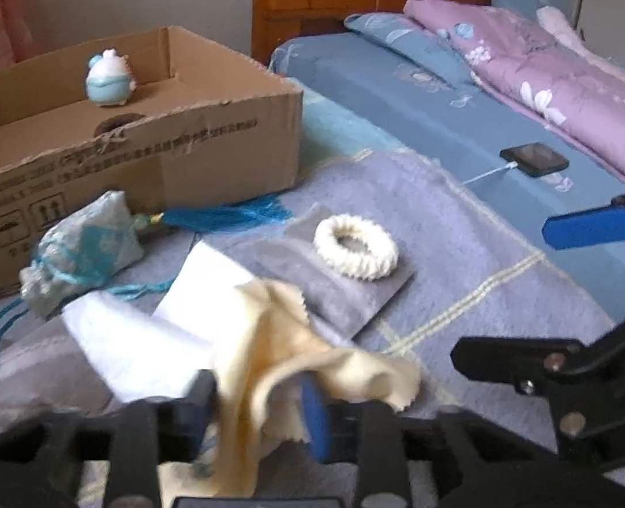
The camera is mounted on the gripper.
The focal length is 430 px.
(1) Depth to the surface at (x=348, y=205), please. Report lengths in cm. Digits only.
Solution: 29.3
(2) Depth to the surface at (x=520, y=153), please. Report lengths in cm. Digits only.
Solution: 66.6
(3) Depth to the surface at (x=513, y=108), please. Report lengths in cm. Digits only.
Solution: 82.7
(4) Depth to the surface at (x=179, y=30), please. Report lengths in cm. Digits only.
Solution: 38.2
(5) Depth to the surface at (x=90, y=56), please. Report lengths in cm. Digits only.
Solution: 35.9
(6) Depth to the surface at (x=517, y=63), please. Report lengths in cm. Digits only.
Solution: 83.1
